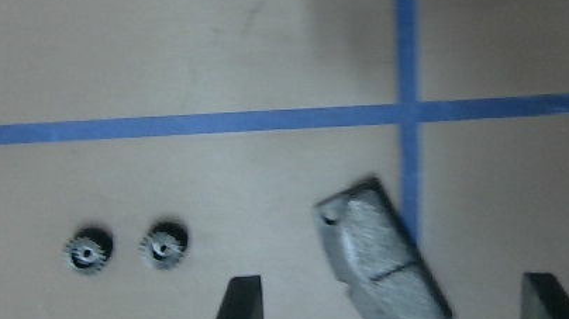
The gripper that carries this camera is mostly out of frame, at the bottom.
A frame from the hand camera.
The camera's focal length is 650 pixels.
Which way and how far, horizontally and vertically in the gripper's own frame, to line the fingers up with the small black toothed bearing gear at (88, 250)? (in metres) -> left: 0.139 and down: 0.050
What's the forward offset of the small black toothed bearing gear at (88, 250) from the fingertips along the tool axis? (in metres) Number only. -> 0.158
